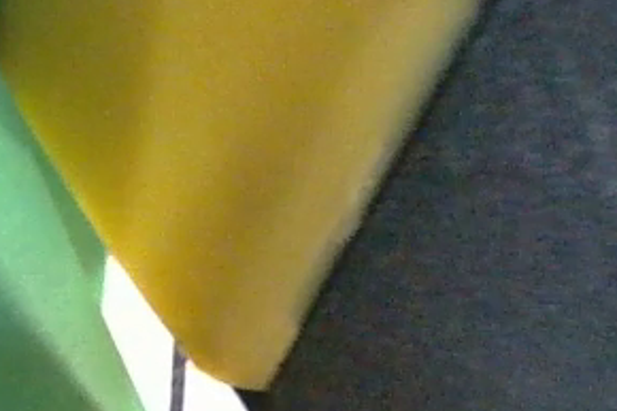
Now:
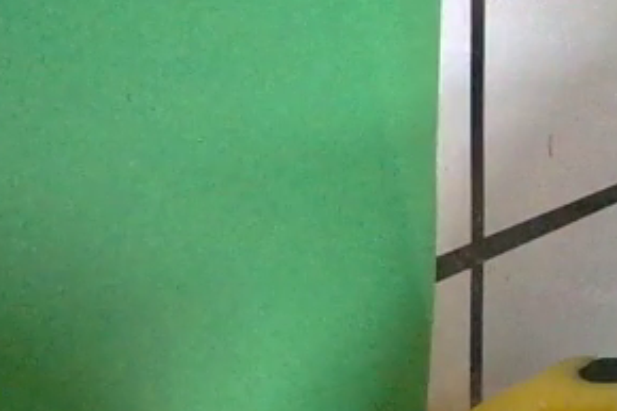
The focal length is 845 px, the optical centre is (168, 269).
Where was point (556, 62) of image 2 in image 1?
out of view
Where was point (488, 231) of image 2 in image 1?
out of view
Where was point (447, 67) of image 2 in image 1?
out of view
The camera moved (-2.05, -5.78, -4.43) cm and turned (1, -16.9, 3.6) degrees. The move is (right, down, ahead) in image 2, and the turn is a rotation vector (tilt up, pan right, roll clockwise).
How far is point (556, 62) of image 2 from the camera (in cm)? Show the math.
Same point in image 1: out of view, so can't triangulate
Depth ≈ 14.2 cm
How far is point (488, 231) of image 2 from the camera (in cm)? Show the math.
Same point in image 1: out of view, so can't triangulate
Depth ≈ 13.4 cm
